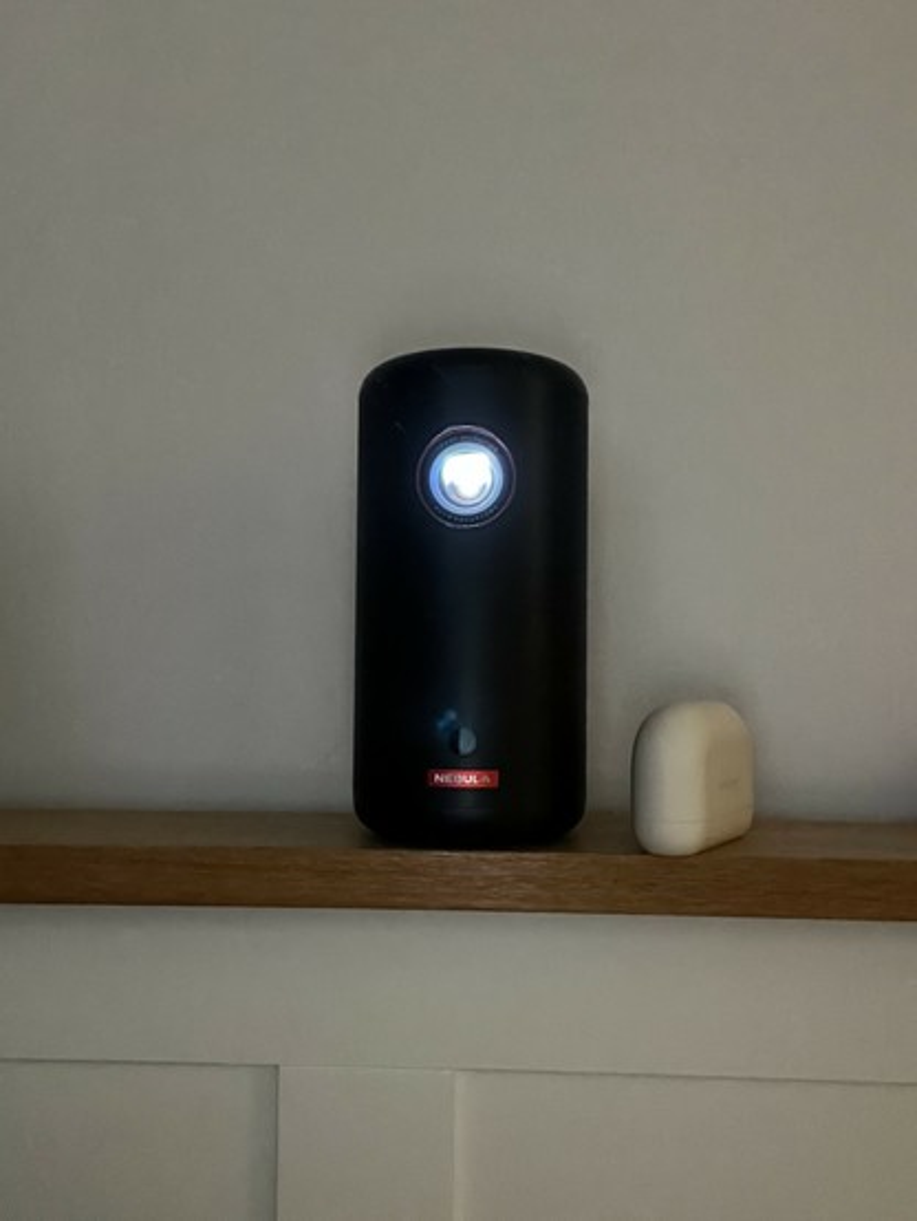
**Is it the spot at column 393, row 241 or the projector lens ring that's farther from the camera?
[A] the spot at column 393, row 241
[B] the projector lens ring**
A

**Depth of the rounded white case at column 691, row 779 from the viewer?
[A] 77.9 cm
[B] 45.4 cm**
A

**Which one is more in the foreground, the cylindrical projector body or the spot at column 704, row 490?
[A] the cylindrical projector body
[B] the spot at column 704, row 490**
A

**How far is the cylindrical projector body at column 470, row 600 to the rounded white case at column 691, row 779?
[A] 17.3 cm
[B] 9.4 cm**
B

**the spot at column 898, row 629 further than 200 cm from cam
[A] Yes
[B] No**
B

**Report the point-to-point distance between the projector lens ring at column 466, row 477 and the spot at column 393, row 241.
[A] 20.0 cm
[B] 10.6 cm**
A

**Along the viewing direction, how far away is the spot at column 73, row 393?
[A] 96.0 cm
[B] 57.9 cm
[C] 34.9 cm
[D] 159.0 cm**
A

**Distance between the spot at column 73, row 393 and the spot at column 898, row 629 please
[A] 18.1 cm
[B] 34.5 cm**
B

